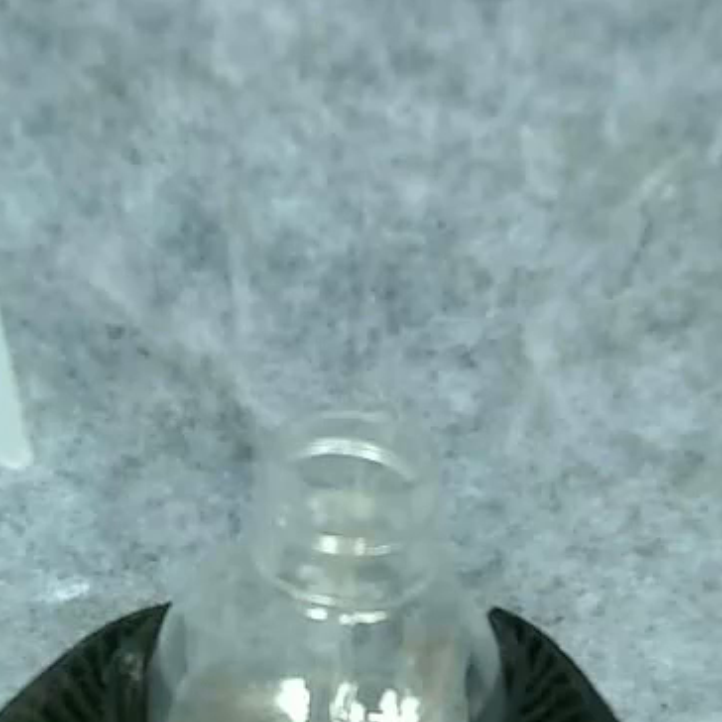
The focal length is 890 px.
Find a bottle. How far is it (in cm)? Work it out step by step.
Pixel: (326, 695)
Endpoints: (151, 677), (498, 677)
Span in the image = 498 - 151 = 347 px
Physical span ~ 4.4 cm
Distance from the camera = focal length * physical span / span in the image = 890 * 4.4 / 347 = 11.3 cm
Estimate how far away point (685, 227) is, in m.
0.097
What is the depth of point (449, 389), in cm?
10.7
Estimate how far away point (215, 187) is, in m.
0.096
